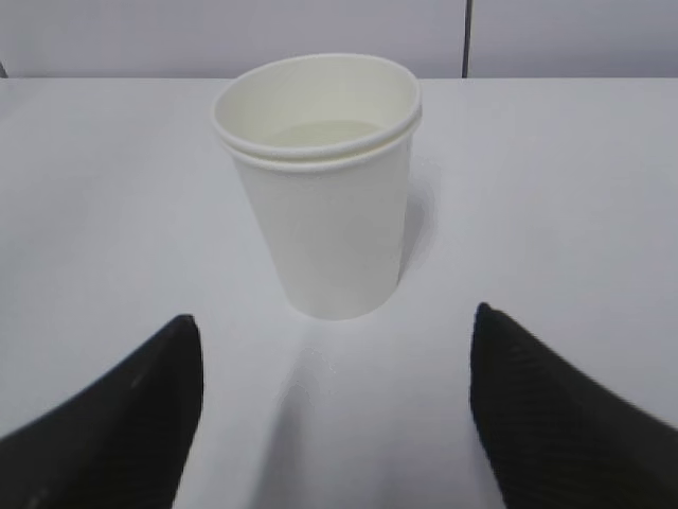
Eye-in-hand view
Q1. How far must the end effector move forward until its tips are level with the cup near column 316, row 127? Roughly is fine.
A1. 12cm

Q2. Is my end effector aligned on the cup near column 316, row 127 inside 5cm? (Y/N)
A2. Y

